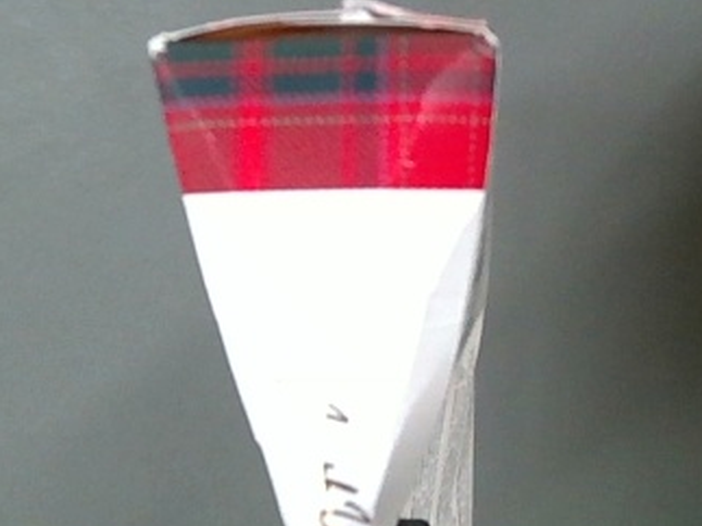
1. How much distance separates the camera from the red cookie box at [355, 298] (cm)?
about 12.2 cm
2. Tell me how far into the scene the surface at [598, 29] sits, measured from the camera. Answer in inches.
about 16.5 in
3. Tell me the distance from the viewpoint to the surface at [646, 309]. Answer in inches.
about 18.1 in
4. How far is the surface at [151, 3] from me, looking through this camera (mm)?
about 426 mm
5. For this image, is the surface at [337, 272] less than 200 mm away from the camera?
yes
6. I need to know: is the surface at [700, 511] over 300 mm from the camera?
yes
